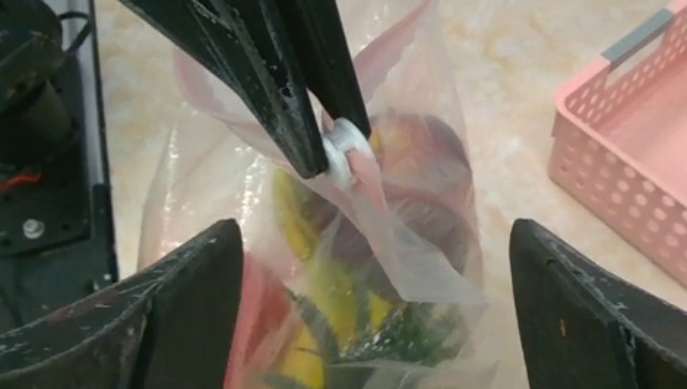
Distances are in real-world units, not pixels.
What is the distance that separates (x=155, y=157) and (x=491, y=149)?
0.878 ft

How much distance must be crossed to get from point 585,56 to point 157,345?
0.536 m

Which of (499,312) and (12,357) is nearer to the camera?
(12,357)

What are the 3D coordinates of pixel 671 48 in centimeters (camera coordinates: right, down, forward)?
(27.3, -12.0, 49.6)

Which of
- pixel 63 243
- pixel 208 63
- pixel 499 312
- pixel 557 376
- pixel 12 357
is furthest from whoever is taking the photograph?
pixel 63 243

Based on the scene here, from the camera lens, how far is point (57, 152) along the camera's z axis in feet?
1.643

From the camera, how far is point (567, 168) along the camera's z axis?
0.451 m

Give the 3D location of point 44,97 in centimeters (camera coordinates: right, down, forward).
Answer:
(-21.4, -7.1, 46.7)

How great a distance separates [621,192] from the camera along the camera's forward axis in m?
0.410

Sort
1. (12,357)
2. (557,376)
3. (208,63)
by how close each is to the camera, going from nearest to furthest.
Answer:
(12,357), (557,376), (208,63)

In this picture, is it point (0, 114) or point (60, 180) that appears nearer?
point (0, 114)

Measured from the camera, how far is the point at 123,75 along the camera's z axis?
1.857ft

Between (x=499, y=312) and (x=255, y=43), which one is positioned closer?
(x=255, y=43)

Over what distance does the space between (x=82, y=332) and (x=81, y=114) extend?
487mm

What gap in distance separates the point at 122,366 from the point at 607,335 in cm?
6.4

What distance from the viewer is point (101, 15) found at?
611mm

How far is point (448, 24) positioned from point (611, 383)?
53.4 cm

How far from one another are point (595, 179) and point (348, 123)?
33.5 centimetres

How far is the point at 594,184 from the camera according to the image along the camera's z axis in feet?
1.428

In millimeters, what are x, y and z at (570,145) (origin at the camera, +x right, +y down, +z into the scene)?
(158, -34, 428)

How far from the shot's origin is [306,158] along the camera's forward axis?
14.2cm

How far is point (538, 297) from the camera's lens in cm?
12.2

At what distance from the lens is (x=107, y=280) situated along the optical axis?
1.487 feet
